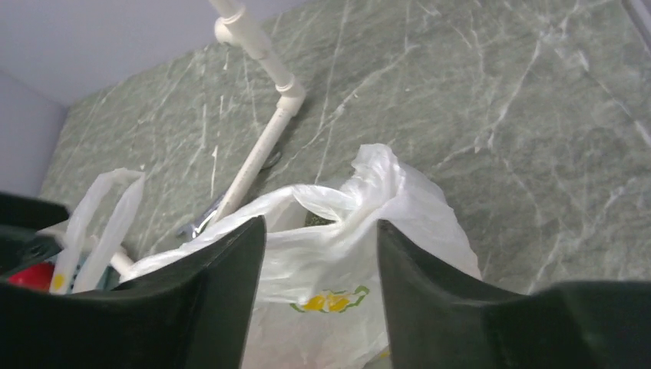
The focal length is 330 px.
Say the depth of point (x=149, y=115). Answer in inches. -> 27.4in.
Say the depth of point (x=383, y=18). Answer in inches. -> 21.4in.
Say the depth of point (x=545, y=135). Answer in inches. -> 14.8in.
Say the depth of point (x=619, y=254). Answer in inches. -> 12.2in.
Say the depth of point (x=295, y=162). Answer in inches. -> 19.7in.
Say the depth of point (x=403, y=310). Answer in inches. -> 3.6in.
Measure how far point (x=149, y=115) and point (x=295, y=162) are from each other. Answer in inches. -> 15.7in.
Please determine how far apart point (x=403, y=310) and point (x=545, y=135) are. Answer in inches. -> 14.7in.
